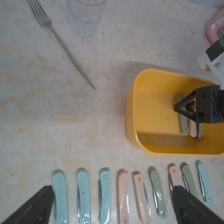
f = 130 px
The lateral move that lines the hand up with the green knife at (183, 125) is 19.5 cm right.
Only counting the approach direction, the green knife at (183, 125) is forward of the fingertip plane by 21.0 cm.
